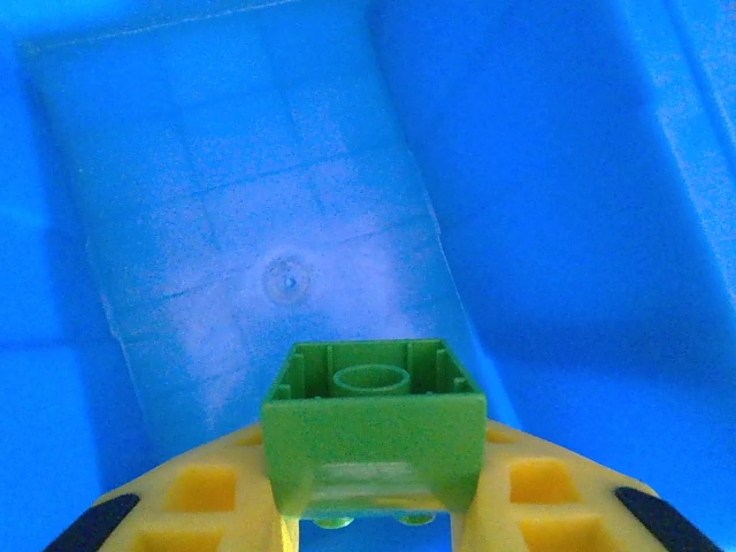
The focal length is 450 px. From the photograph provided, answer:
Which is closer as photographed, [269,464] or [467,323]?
[269,464]

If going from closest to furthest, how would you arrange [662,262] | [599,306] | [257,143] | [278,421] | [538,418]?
1. [278,421]
2. [662,262]
3. [599,306]
4. [538,418]
5. [257,143]

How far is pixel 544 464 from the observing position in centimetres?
6.9

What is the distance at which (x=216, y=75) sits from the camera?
17.2 cm

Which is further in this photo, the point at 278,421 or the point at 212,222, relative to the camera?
the point at 212,222

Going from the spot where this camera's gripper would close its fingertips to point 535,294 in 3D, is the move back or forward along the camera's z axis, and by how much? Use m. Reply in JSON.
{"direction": "forward", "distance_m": 0.036}

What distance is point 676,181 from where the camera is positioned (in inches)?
3.03

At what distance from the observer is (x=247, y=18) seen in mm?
176

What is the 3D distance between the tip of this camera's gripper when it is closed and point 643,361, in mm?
60

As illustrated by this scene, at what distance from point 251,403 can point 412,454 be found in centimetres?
10.9

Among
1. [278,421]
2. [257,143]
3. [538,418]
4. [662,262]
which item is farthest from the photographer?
[257,143]

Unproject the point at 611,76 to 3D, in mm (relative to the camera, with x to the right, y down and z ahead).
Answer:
(45, -37, 83)

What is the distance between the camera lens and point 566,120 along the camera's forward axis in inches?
3.84

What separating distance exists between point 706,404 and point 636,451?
2.9 centimetres

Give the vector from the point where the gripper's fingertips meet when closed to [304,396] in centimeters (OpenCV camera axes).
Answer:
(-1.5, -0.9, 0.3)

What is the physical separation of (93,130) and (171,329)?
78 millimetres

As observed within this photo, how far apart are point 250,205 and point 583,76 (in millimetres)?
119

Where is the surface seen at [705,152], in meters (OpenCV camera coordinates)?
(0.058, -0.021, 0.077)

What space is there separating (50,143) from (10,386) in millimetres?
96

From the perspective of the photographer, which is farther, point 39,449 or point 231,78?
point 231,78

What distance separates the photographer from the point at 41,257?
129 millimetres

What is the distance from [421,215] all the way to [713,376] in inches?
4.50

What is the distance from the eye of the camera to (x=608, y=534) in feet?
0.18

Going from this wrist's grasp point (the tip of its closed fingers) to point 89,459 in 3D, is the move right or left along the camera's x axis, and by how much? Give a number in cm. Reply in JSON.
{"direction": "left", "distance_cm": 7.5}

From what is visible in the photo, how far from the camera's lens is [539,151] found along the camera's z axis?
109 millimetres

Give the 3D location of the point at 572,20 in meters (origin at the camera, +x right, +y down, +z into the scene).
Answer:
(0.040, -0.050, 0.088)

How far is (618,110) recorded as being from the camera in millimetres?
84
